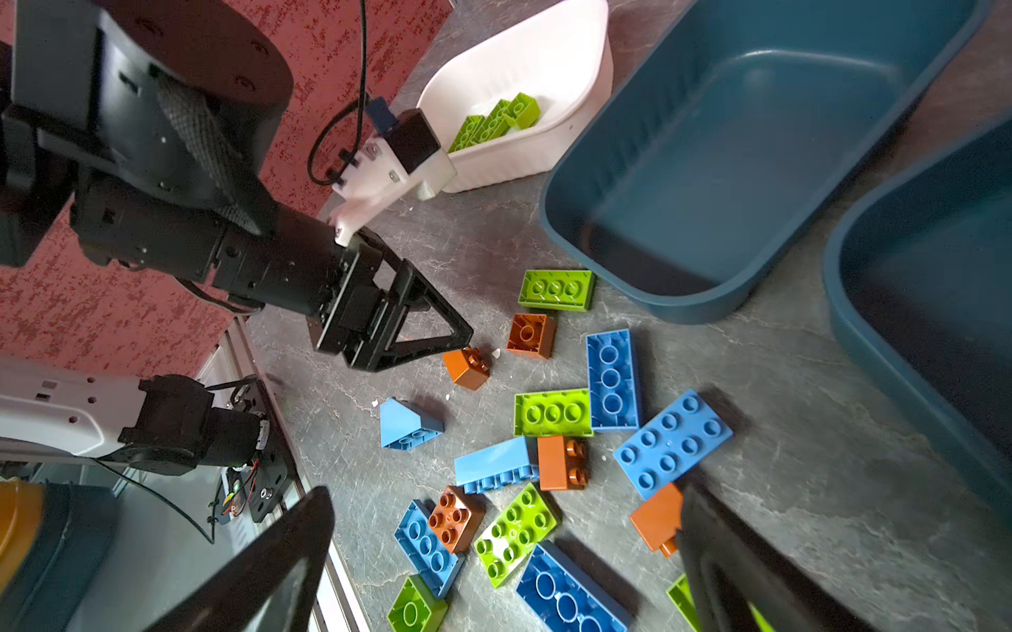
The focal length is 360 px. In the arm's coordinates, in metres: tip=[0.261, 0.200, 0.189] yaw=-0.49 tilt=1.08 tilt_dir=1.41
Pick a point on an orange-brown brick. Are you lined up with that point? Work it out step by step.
Orange-brown brick: pixel (655, 519)
Going straight down, the gripper lands at: (627, 517)
Offset right in the picture: about 0.015 m
Offset up in the picture: about -0.001 m
Picture right, in the arm's axes = (cos(yaw), sin(yaw)) = (cos(-0.49), sin(-0.49)) = (0.882, -0.471)
Picture up, in the arm's axes = (-sin(yaw), cos(yaw)) = (0.471, 0.882)
Move = offset right * picture right + offset up * picture up = 0.015 * (0.882, -0.471) + (-0.001) * (0.471, 0.882) = (0.013, -0.008) m
Target = tip + move = (0.261, 0.200) + (0.013, -0.008) = (0.274, 0.192) m
Length of the move = sqrt(0.013^2 + (-0.008)^2) = 0.015 m
Lined up (within 0.02 m)? 0.015 < 0.02, so yes
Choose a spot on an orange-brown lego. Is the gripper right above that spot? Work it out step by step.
Orange-brown lego: pixel (560, 451)
Going straight down, the gripper lands at: (627, 517)
Offset right in the picture: about -0.036 m
Offset up in the picture: about 0.036 m
Picture right, in the arm's axes = (cos(yaw), sin(yaw)) = (cos(-0.49), sin(-0.49)) = (0.882, -0.471)
Picture up, in the arm's axes = (-sin(yaw), cos(yaw)) = (0.471, 0.882)
Move = offset right * picture right + offset up * picture up = -0.036 * (0.882, -0.471) + 0.036 * (0.471, 0.882) = (-0.015, 0.049) m
Target = tip + move = (0.261, 0.200) + (-0.015, 0.049) = (0.246, 0.249) m
Length of the move = sqrt((-0.015)^2 + 0.049^2) = 0.051 m
Lined up (within 0.02 m)? 0.051 >= 0.02, so no
